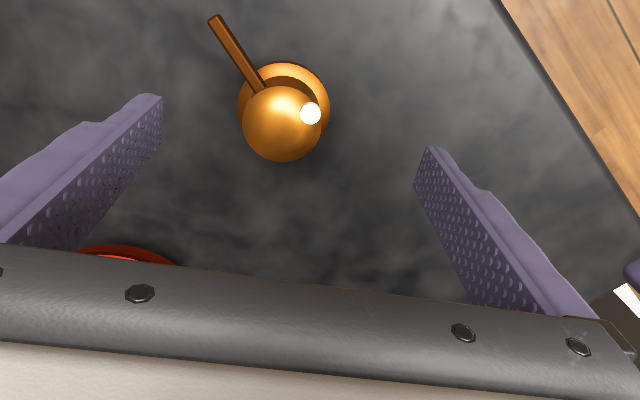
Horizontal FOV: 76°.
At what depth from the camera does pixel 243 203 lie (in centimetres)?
33.1

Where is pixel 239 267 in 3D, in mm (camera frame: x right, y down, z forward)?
(-71, 59, 363)

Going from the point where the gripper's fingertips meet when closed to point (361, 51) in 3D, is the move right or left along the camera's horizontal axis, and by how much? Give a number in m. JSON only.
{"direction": "right", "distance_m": 0.040}

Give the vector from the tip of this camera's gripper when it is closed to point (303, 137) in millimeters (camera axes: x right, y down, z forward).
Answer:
(2, -10, 41)

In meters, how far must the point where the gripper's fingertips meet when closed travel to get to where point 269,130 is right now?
0.04

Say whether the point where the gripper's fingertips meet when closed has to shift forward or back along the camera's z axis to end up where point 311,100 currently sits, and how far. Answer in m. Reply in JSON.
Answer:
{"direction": "forward", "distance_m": 0.037}

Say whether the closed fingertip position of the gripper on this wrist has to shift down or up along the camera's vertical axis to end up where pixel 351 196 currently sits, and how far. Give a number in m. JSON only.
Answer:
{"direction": "down", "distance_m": 0.025}

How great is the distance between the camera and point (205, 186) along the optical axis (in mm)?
322

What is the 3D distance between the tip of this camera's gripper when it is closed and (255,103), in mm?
51

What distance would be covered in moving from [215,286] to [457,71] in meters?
0.26

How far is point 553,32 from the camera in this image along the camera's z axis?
102.0cm

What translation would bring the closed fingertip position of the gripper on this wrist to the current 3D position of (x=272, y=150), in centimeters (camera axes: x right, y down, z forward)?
(-1.7, -0.2, 4.5)

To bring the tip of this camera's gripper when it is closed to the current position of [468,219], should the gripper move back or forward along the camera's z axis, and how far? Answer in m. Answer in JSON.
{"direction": "back", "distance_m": 0.053}

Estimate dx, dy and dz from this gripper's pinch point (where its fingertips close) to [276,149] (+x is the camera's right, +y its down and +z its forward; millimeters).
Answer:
(-14, -3, 44)

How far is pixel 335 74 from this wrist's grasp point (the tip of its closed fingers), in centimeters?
10.0

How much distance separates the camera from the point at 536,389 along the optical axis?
0.07 m

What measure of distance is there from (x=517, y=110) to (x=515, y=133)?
1.8 centimetres

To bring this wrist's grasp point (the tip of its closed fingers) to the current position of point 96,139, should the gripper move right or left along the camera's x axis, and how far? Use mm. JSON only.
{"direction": "left", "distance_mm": 63}

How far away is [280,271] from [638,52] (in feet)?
3.85

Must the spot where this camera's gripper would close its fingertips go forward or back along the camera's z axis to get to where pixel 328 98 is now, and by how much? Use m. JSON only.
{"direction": "forward", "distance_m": 0.068}
